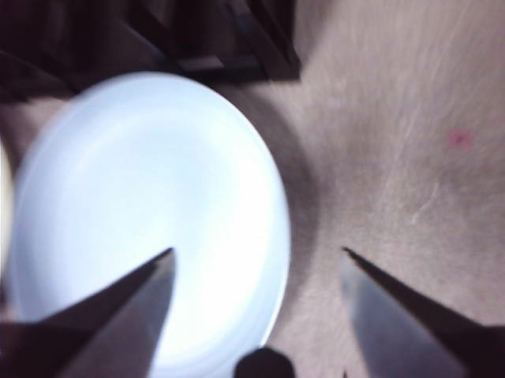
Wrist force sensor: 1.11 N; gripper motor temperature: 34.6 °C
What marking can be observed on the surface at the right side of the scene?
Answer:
There is a small reddish spot on the brownish-grey surface.
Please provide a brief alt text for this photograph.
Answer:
A blurry wrist-camera view shows open gripper fingers above a pale round dish on a brownish-grey surface.
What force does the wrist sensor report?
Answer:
1.11 N
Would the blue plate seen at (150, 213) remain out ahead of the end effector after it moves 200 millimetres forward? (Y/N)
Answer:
N
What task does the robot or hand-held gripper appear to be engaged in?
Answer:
Possibly reaching toward a plate
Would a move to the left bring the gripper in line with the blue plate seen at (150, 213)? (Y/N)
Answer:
Y
